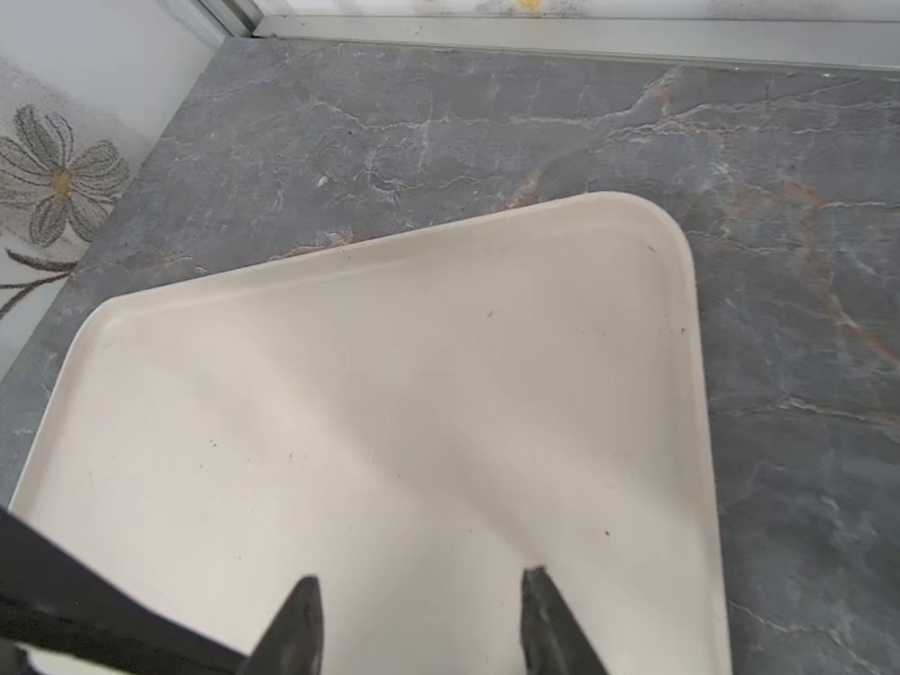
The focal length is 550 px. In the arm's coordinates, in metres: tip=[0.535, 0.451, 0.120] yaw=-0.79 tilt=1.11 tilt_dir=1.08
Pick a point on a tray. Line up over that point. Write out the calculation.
Tray: at (384, 417)
Spot straight below the gripper: (583, 631)
Offset right in the picture ≈ -0.071 m
Offset up in the picture ≈ 0.076 m
Picture right, in the arm's axes = (cos(yaw), sin(yaw)) = (cos(-0.79), sin(-0.79)) = (0.704, -0.710)
Picture up, in the arm's axes = (-sin(yaw), cos(yaw)) = (0.710, 0.704)
Move = offset right × picture right + offset up × picture up = -0.071 × (0.704, -0.710) + 0.076 × (0.710, 0.704) = (0.004, 0.104) m
Target = tip + move = (0.535, 0.451) + (0.004, 0.104) = (0.539, 0.555) m
Length of the move = √(0.004² + 0.104²) = 0.104 m
Lined up already (within 0.02 m)? 0.104 ≥ 0.02, so no
